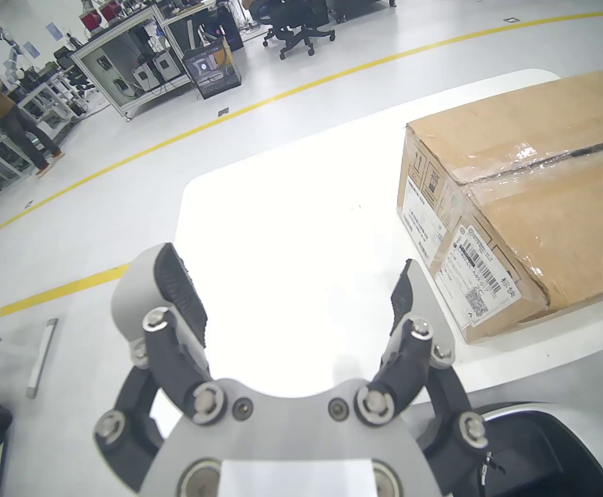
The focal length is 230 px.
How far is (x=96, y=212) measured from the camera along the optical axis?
1545 mm

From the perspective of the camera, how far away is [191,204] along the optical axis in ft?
1.522

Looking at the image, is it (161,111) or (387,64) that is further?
(161,111)

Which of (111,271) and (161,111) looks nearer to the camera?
(111,271)

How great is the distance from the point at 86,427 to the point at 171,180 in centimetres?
141.6

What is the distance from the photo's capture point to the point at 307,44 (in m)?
2.127

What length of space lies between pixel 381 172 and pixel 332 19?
3.171 m

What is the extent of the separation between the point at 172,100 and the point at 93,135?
94.4cm

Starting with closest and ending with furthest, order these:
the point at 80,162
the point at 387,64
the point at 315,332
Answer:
1. the point at 315,332
2. the point at 387,64
3. the point at 80,162

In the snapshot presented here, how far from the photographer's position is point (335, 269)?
0.333 m

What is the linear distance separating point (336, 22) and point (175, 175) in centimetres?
251.9

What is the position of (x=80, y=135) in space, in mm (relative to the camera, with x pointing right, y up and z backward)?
(-2374, 1290, -2336)

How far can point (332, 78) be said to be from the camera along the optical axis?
5.788 feet

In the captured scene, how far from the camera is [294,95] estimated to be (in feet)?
5.756

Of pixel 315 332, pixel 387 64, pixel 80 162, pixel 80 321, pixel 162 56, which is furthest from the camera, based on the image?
pixel 162 56

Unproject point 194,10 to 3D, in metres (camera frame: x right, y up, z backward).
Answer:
(-0.997, 2.436, -2.074)

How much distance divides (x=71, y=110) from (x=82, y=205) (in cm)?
264.3

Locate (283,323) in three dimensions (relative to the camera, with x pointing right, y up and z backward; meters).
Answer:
(-0.013, -0.100, -0.310)

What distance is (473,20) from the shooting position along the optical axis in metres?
1.873

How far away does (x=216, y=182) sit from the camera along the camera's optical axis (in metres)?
0.478

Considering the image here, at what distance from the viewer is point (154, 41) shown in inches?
96.95

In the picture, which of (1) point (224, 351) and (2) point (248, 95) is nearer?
(1) point (224, 351)

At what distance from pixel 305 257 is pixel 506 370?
277 millimetres
